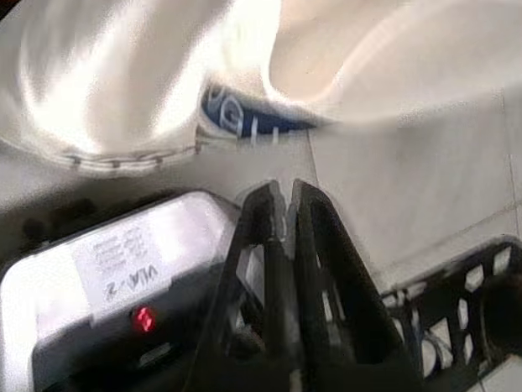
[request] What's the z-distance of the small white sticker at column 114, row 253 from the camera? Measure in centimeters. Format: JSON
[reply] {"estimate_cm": 60.2}
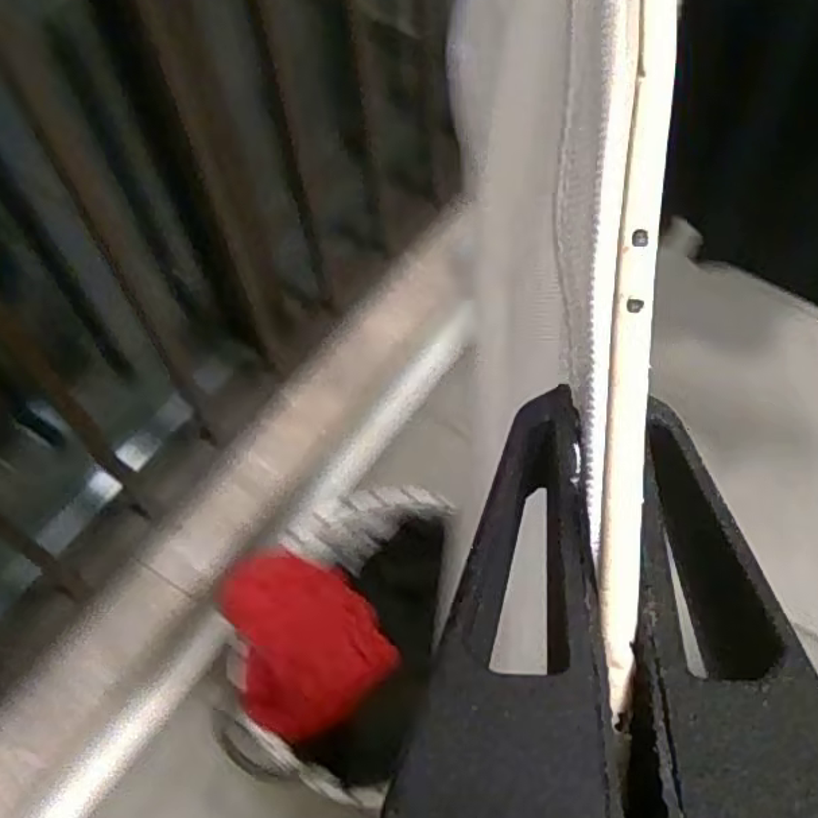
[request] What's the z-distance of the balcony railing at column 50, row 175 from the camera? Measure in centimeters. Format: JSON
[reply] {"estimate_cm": 77.8}
